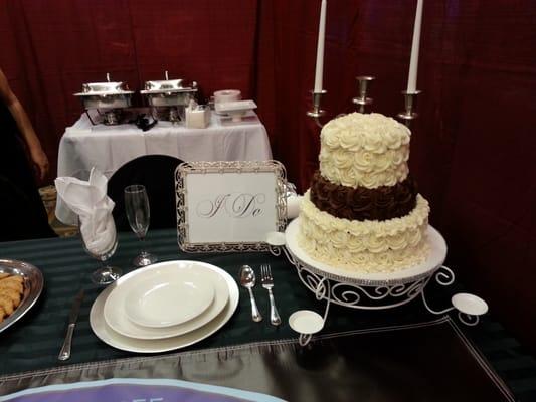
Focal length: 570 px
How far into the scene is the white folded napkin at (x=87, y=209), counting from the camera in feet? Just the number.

4.6

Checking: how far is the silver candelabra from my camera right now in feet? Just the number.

4.4

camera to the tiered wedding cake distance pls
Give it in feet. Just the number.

4.0

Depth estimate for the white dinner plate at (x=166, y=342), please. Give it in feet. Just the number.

3.9

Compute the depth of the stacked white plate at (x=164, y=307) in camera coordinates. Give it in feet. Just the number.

4.2

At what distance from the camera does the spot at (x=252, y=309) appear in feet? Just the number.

4.2

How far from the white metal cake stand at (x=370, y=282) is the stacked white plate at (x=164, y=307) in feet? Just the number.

1.5

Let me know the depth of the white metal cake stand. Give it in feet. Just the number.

3.9

